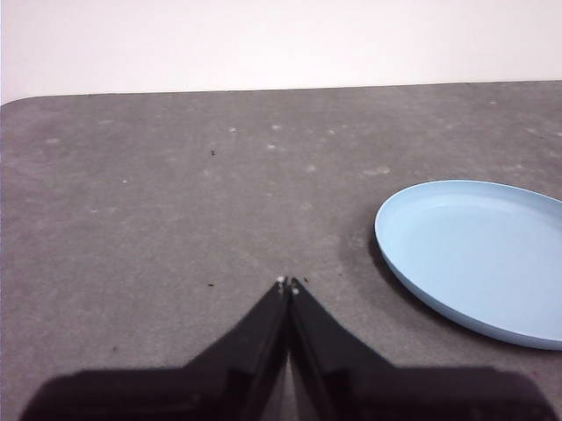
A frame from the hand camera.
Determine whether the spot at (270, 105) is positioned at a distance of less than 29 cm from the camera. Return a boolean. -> False
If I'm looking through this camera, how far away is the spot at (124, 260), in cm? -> I'd say 32.9 cm.
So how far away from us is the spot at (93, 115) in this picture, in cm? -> Around 62.3 cm.
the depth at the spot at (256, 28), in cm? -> 71.1 cm or so.
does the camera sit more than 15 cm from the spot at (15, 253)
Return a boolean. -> True
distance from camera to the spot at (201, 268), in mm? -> It's about 322 mm away.
